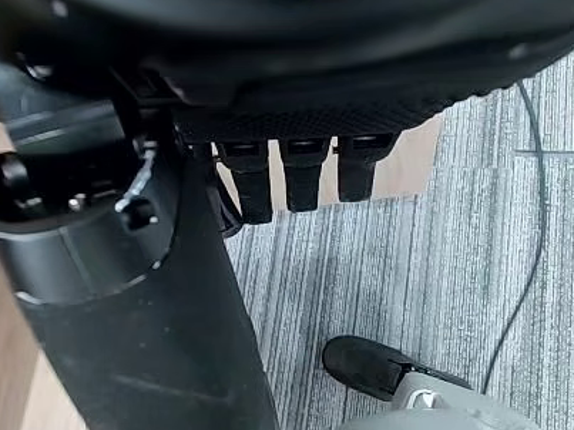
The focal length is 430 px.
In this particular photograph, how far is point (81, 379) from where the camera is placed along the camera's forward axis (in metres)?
0.07

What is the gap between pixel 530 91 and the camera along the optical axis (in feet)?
2.18

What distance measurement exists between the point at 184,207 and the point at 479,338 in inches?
23.60

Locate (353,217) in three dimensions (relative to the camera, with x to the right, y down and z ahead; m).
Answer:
(0.096, 0.004, 0.649)

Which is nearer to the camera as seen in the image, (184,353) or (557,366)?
(184,353)

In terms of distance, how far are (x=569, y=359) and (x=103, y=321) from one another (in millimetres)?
642

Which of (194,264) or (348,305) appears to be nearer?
(194,264)

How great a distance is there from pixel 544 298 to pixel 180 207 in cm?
63.0

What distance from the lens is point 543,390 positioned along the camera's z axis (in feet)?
1.80

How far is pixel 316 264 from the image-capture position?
0.64 metres

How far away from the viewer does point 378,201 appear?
649 millimetres

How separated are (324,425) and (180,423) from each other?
0.56 meters

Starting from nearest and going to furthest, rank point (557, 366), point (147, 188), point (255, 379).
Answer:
point (147, 188), point (255, 379), point (557, 366)

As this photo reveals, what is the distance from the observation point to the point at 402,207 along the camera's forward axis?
2.110 feet

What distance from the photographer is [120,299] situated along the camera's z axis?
0.195 feet

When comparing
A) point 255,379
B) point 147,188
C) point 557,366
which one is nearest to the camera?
point 147,188

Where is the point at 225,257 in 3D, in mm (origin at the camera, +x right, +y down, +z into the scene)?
(-11, 7, 75)

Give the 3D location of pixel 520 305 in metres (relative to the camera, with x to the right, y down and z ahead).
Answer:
(0.299, 0.119, 0.581)

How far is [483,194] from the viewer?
2.069 feet

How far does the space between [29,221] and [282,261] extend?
0.60 metres

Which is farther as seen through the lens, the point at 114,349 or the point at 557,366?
the point at 557,366

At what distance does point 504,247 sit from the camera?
605 millimetres

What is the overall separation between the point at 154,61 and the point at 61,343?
4.3 cm
